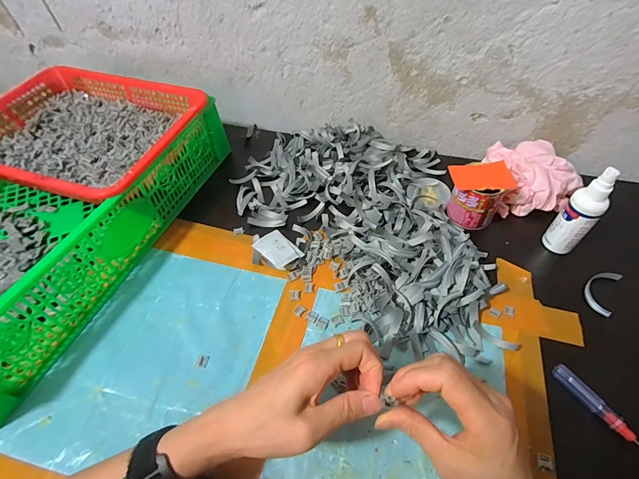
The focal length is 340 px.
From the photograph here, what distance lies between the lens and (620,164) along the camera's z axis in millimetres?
505

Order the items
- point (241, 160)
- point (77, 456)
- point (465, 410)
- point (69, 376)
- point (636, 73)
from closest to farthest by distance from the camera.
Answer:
point (465, 410) → point (77, 456) → point (69, 376) → point (636, 73) → point (241, 160)

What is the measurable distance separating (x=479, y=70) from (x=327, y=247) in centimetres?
33.5

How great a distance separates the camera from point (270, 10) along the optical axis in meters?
0.502

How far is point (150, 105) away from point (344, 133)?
31.2 cm

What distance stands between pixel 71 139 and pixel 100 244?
0.242 meters

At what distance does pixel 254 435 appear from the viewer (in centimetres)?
24.3

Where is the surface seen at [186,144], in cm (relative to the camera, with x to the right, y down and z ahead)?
(-19.4, -14.0, 52.0)

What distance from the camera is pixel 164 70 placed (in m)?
0.637

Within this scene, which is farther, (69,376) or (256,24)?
(256,24)

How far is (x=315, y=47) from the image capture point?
52.2cm

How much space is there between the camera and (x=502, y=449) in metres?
0.206

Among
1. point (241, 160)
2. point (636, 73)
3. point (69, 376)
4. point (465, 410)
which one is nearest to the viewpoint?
point (465, 410)

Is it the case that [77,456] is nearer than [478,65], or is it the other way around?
[77,456]

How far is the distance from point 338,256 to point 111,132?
0.406 m

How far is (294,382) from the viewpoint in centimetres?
24.8

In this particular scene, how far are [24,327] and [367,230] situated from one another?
0.388 metres

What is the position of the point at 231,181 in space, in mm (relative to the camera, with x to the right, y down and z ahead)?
(-137, -92, 550)

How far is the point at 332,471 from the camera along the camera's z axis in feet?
1.012

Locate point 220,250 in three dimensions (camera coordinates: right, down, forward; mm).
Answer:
(-133, 15, 478)

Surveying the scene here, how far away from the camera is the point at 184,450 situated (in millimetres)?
252

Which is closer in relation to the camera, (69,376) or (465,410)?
(465,410)

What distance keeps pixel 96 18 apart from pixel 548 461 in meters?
0.868
